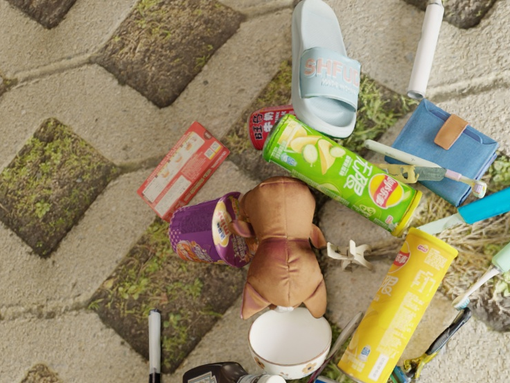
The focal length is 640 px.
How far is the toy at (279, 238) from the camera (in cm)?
88.9
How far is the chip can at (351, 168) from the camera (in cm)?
85.9
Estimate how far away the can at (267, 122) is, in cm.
95.3
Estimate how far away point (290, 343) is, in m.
0.842
